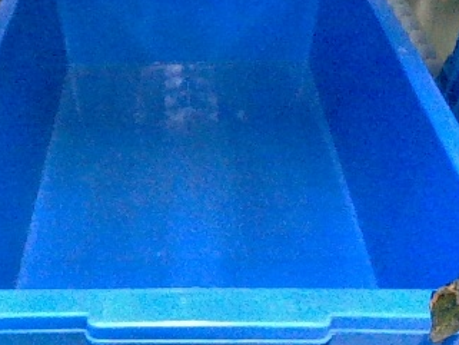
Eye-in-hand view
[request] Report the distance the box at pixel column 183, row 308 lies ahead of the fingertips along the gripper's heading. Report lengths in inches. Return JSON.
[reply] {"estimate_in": 5.3}
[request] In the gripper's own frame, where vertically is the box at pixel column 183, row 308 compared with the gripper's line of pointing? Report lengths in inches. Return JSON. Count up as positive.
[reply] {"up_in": -6.2}
